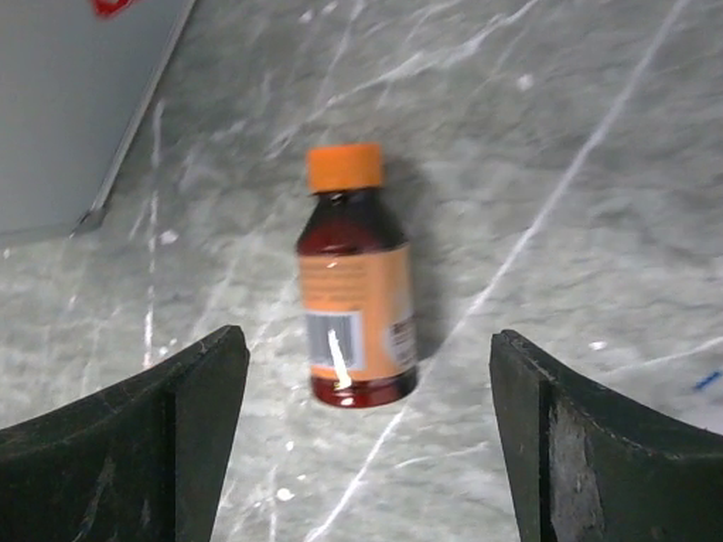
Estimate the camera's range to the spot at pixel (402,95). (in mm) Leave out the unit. 224
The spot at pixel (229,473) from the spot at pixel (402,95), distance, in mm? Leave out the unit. 209
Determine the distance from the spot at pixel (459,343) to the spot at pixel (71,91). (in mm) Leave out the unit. 183
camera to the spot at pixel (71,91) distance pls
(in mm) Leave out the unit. 215
